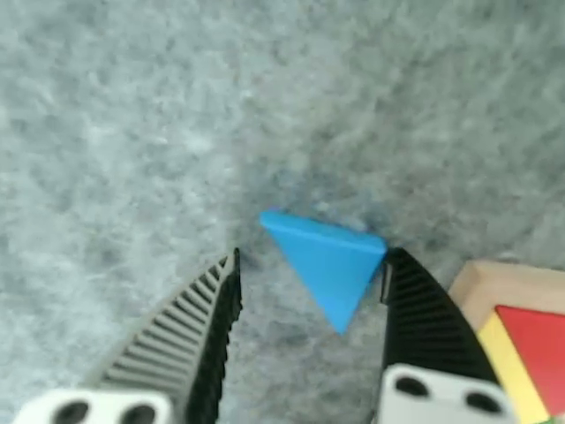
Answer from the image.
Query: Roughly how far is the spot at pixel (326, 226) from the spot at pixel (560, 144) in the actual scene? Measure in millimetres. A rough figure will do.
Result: approximately 62 millimetres
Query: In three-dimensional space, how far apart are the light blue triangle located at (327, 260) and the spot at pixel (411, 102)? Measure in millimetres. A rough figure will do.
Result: approximately 47 millimetres
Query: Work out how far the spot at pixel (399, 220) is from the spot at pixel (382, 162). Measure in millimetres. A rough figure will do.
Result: approximately 19 millimetres
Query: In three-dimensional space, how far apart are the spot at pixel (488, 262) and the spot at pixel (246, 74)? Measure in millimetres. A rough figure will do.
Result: approximately 87 millimetres
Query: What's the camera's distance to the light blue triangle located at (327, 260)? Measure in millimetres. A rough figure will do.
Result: approximately 113 millimetres
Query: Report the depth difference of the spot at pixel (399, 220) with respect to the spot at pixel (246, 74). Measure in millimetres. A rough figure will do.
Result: approximately 21 millimetres
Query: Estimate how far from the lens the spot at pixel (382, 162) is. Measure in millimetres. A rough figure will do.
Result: approximately 102 millimetres
